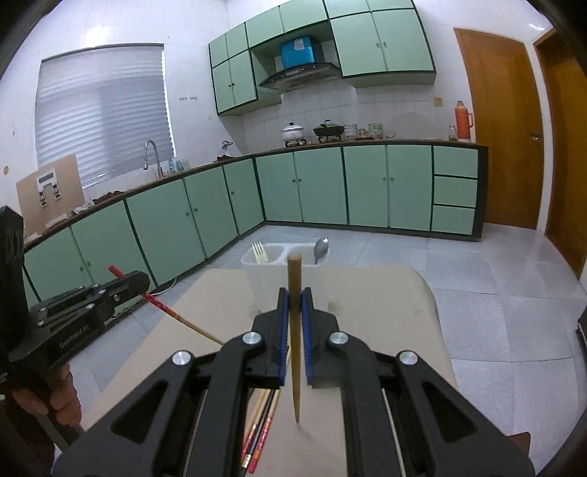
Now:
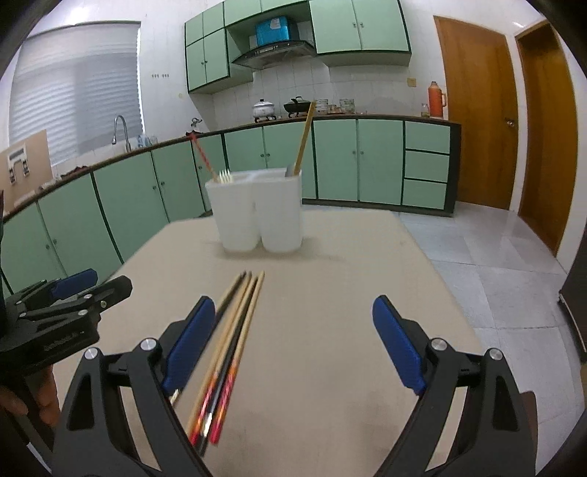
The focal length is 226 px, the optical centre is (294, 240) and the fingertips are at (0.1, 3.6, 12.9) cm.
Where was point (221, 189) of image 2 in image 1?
[257, 266]
